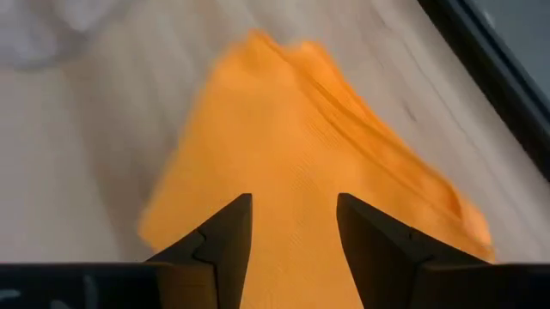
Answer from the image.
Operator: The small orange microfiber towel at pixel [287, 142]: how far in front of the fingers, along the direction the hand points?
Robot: ~0.079 m
